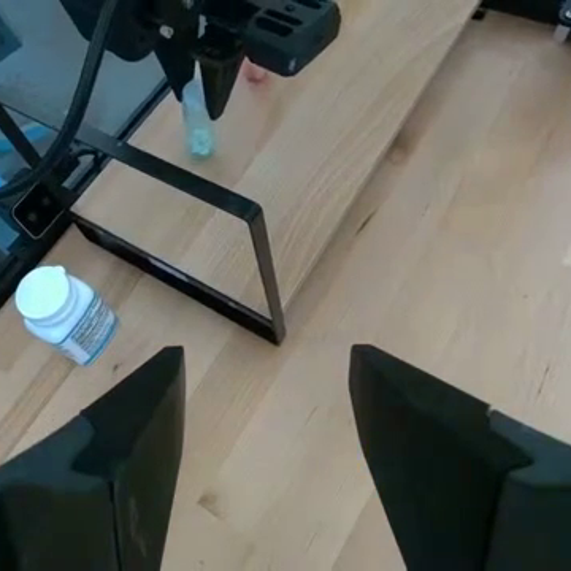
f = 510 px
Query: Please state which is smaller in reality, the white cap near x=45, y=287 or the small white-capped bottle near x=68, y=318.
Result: The white cap
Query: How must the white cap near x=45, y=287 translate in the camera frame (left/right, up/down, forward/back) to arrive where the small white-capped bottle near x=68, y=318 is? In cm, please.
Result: 1.4cm to the right, 2.1cm down, 0.6cm forward
